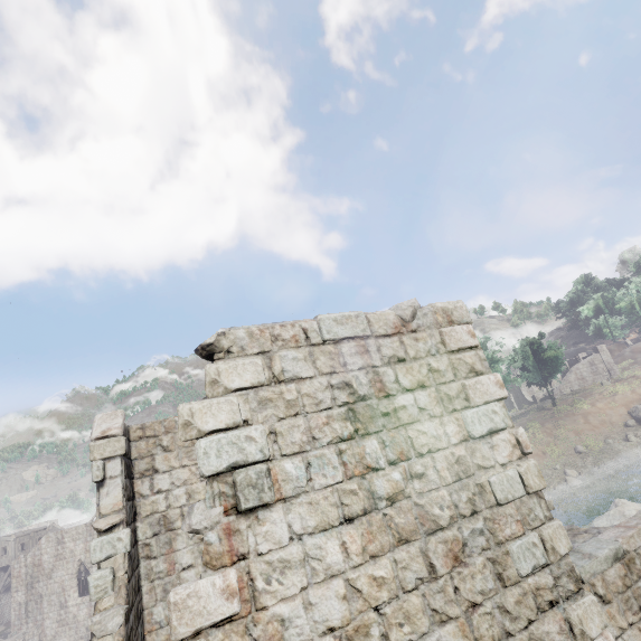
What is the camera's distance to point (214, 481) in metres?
3.67

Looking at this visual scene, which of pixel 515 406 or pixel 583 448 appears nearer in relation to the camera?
pixel 583 448

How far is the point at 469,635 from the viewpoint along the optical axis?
3.89 m

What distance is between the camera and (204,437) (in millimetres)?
3777

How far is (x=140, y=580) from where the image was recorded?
7.32 metres

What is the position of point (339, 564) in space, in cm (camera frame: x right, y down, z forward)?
(20, 259, 375)

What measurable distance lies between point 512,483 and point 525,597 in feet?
4.13

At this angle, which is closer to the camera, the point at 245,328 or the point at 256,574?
the point at 256,574

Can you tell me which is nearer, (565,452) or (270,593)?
(270,593)

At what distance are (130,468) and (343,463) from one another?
597 centimetres

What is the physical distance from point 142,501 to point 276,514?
19.1ft

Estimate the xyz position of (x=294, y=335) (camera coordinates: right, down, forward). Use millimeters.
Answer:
(-337, 219, 4671)

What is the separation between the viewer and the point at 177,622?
10.1 feet

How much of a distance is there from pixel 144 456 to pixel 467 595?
7.13 meters

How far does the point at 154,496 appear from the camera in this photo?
804 centimetres

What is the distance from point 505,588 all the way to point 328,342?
3.62 m

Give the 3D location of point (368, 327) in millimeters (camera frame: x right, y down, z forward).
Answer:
(685, 127, 5104)

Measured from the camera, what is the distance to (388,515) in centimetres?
413

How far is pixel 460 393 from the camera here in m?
5.20

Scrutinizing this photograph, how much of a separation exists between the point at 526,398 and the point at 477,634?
6712 cm

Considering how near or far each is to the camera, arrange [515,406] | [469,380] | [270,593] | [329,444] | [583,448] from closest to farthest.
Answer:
[270,593]
[329,444]
[469,380]
[583,448]
[515,406]

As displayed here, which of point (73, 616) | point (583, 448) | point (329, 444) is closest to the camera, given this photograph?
point (329, 444)

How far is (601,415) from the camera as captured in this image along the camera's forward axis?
132 feet
